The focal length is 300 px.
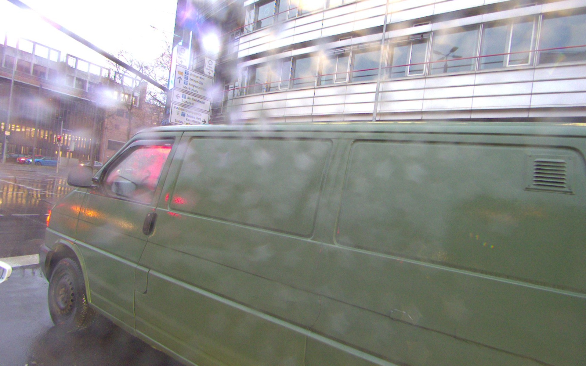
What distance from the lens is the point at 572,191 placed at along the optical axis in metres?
1.02

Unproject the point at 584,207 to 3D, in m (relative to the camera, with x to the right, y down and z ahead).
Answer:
(0.97, 0.05, 1.01)

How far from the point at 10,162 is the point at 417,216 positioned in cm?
4414

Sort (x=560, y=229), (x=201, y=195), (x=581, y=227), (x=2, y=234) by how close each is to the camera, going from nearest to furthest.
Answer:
1. (x=581, y=227)
2. (x=560, y=229)
3. (x=201, y=195)
4. (x=2, y=234)

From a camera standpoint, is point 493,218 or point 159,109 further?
point 159,109

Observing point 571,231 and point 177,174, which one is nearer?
point 571,231

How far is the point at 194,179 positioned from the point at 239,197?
417 millimetres

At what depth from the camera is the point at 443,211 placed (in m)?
1.17

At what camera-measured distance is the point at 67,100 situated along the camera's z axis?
5391 cm

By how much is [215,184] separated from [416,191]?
119 centimetres

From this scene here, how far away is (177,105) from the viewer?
50.2 ft

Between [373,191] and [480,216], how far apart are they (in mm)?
403

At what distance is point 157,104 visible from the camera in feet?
49.5

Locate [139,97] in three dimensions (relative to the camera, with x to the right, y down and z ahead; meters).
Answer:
(-7.52, -4.39, 14.63)

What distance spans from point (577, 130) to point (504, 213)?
0.37 m

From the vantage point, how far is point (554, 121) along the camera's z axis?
1172mm

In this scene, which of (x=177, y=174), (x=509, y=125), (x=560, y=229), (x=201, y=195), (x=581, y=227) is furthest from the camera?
(x=177, y=174)

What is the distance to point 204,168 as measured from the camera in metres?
1.99

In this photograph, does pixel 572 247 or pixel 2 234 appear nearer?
pixel 572 247

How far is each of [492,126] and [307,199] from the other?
2.94 ft

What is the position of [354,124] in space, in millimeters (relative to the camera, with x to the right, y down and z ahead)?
(322, -346, 1617)

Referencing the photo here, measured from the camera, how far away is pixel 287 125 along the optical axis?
1.81 meters

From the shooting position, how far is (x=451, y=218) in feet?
3.84
